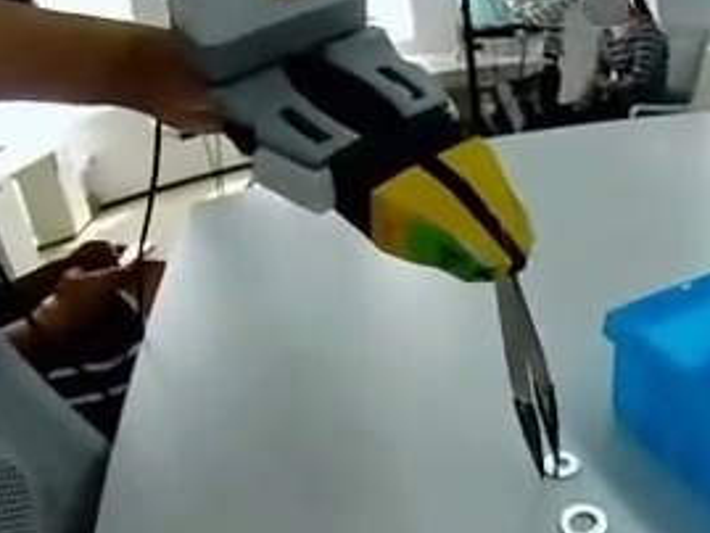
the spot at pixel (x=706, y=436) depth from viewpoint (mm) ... 173
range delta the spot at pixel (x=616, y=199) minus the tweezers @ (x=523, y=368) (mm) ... 313
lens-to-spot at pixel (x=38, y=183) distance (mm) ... 3687
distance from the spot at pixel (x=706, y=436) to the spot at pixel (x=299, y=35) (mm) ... 223
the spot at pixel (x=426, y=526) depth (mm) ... 207
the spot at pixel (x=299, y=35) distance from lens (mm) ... 210
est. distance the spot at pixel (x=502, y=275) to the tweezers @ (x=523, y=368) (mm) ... 43
